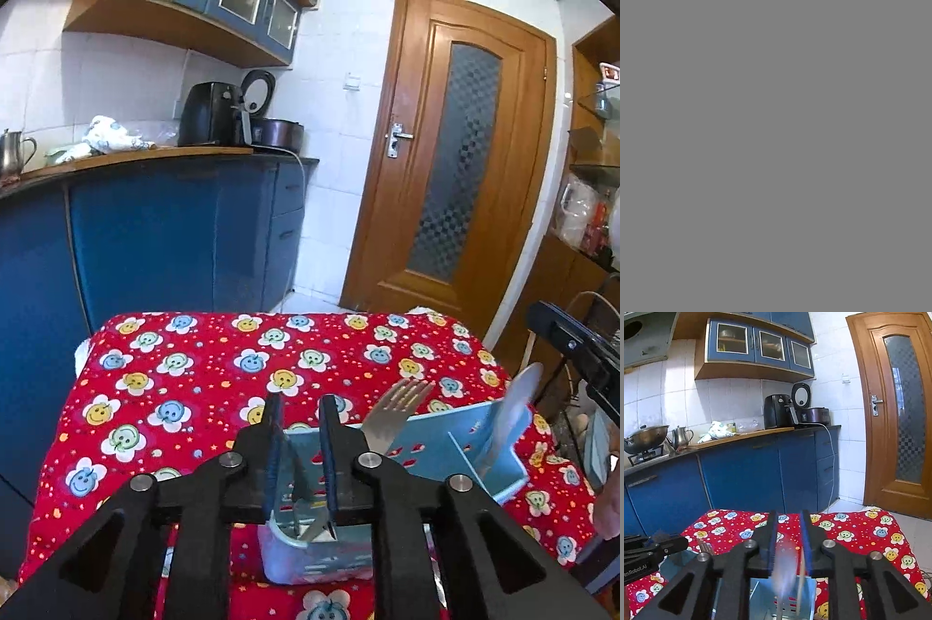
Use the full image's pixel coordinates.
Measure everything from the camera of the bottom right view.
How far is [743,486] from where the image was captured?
809 millimetres

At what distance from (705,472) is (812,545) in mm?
687

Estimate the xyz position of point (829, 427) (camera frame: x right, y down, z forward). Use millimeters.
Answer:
(426, -329, 1254)

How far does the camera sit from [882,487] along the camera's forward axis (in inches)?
45.69

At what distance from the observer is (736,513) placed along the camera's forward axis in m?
0.453

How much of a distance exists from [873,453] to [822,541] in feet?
4.473

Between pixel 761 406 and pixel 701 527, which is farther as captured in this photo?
pixel 761 406

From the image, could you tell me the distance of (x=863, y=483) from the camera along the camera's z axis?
1.335m

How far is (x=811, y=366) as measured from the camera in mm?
1352

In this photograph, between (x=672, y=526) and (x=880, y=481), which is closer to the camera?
(x=672, y=526)

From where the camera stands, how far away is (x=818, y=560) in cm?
6.5

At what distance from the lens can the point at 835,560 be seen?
5.9cm

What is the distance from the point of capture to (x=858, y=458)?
1.317m

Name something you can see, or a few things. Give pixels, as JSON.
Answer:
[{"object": "blurred spoon", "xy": [785, 562]}]

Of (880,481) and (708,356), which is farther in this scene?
(880,481)

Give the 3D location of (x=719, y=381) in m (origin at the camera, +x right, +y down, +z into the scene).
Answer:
(-0.495, -0.702, 1.097)

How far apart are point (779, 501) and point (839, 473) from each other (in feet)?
2.698

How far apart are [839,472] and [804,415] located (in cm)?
67.7
